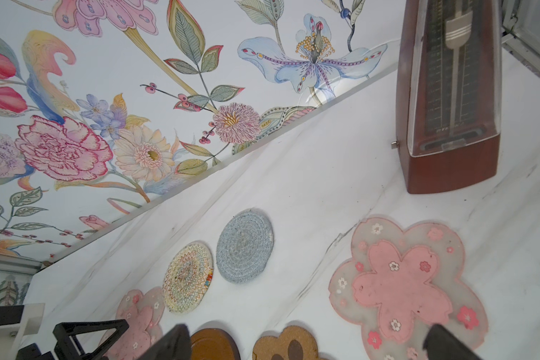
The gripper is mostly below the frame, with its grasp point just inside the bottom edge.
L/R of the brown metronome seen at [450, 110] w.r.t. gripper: right
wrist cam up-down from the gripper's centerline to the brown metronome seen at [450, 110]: up: 6.0 centimeters
